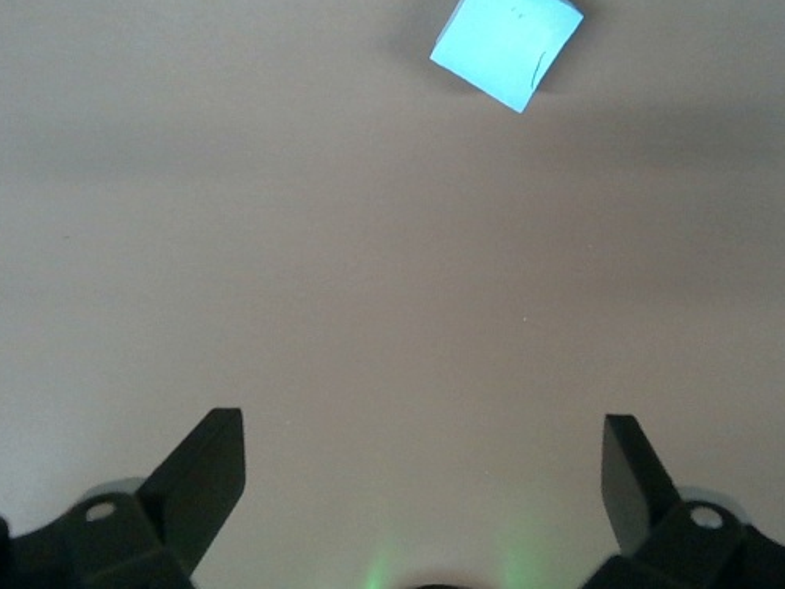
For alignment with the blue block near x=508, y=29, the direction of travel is right.
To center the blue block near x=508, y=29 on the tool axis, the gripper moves 0.035 m to the right and 0.149 m up.
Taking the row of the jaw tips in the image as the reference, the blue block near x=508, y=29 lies above it.
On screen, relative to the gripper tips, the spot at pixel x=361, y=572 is lower.
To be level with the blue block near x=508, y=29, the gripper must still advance 0.180 m.
